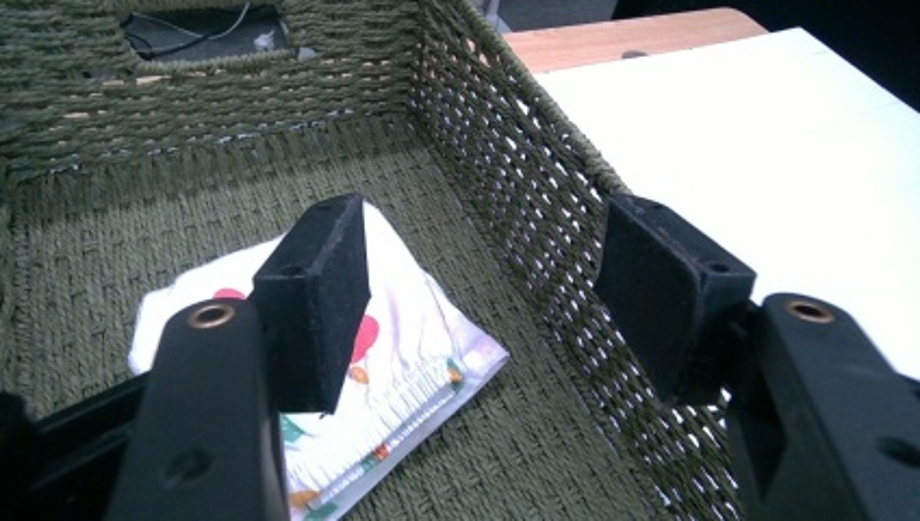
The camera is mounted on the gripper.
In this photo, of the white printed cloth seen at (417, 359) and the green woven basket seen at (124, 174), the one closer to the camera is the white printed cloth.
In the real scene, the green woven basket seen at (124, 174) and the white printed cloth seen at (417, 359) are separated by 22.3 cm, point to point.
